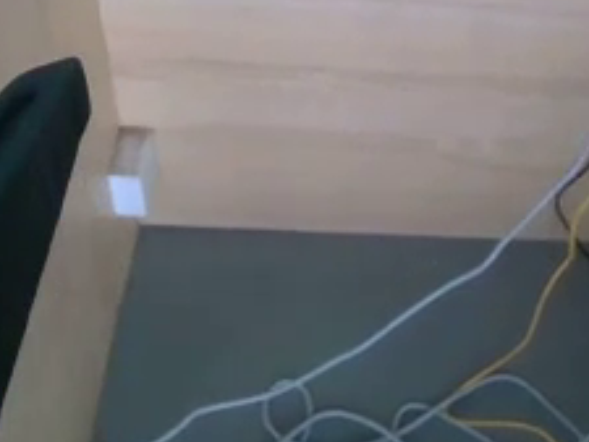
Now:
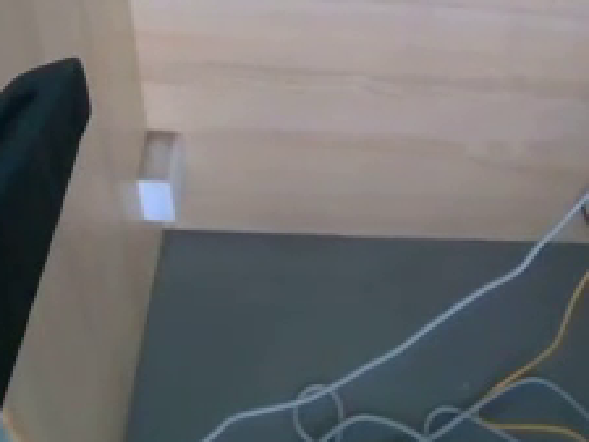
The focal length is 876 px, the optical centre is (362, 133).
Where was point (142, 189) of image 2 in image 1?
[113, 184]
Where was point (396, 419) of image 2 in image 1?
[364, 415]
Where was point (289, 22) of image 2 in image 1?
[256, 17]
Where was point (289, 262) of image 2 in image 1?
[263, 258]
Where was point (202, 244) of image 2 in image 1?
[175, 240]
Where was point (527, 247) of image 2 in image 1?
[494, 243]
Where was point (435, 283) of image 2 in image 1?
[409, 280]
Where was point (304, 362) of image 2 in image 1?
[275, 357]
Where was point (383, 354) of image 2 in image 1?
[354, 350]
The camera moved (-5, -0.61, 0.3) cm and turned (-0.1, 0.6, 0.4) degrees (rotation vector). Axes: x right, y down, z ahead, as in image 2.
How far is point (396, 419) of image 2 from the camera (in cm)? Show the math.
Match in image 1: (364, 415)
Lens distortion: small
Without the rotation = (364, 415) rotated by (0.1, -0.6, -0.4) degrees = (357, 413)
Parallax in x = 357 - 396 = -39 px
Pixels from centre = 357 - 362 = -5 px
Depth = (focal length * move right - pixels from centre * move ahead) / parallax = (876 * (-5) - (-5) * 0.3) / (-39) = (-4380 - (-1.5)) / (-39) = -4378.5 / (-39) = 112.3 cm
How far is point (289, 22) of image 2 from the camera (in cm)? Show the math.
Match in image 1: (256, 17)
Lens distortion: small
Without the rotation = (256, 17) rotated by (0.1, -0.6, -0.4) degrees = (246, 16)
Parallax in x = 246 - 289 = -43 px
Pixels from centre = 246 - 362 = -116 px
Depth = (focal length * move right - pixels from centre * move ahead) / parallax = (876 * (-5) - (-116) * 0.3) / (-43) = (-4380 - (-34.8)) / (-43) = -4345.2 / (-43) = 101.1 cm
